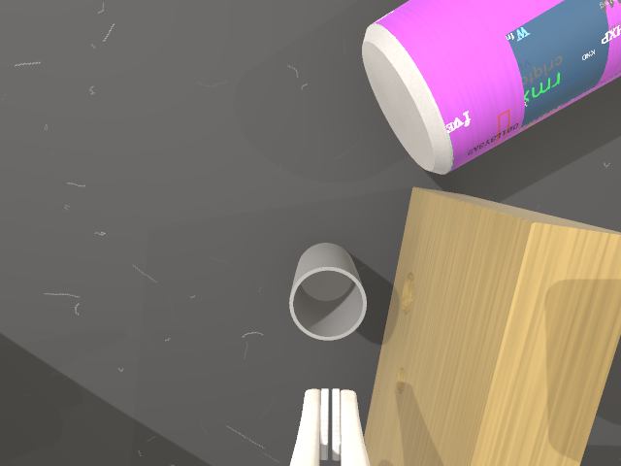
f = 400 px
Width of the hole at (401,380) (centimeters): 1.1
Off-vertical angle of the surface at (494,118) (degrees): 53
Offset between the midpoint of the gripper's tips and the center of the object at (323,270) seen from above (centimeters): 1.1
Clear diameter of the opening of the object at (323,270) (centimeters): 2.8
